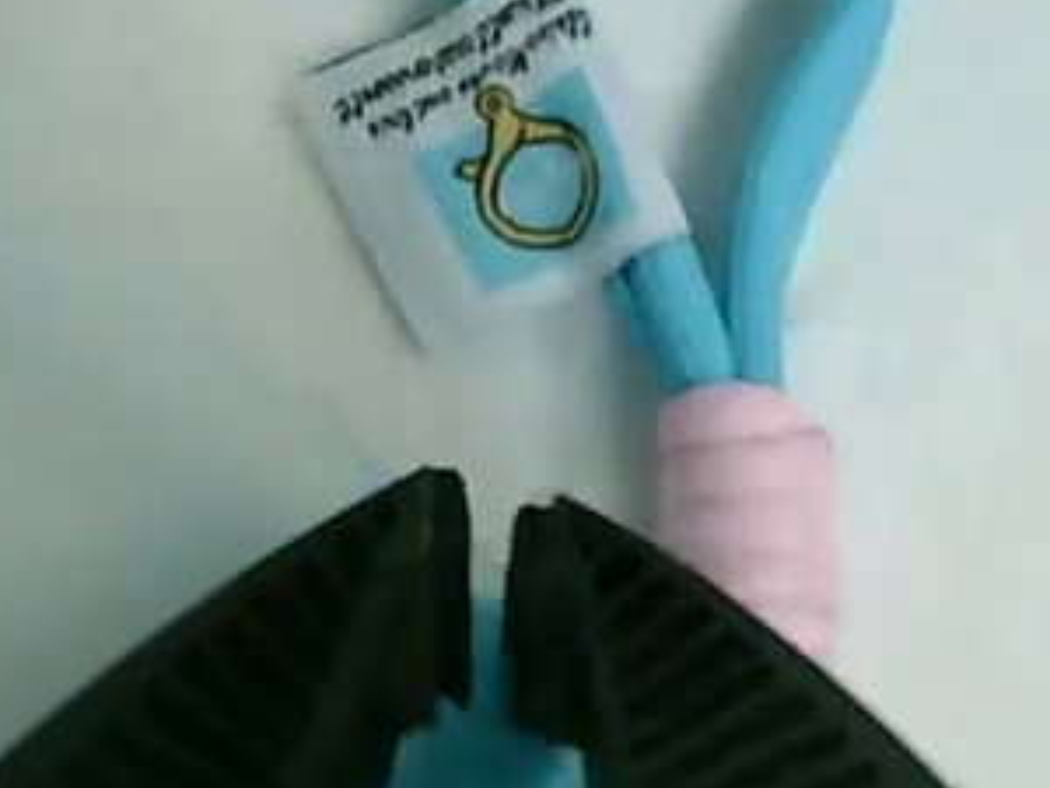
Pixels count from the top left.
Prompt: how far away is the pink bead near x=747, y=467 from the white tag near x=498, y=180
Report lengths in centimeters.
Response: Roughly 3.7 cm

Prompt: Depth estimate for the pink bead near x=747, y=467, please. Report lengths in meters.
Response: Roughly 0.150 m

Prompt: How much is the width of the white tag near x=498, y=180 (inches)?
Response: Roughly 1.2 in

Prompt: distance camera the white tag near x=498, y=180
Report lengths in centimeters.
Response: Roughly 15.5 cm

